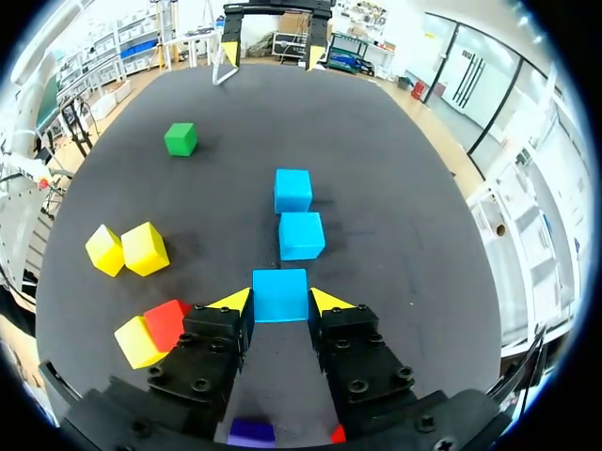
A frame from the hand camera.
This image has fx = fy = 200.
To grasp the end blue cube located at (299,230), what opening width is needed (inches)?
1.3 in.
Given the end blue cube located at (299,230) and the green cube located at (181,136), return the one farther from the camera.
The green cube.
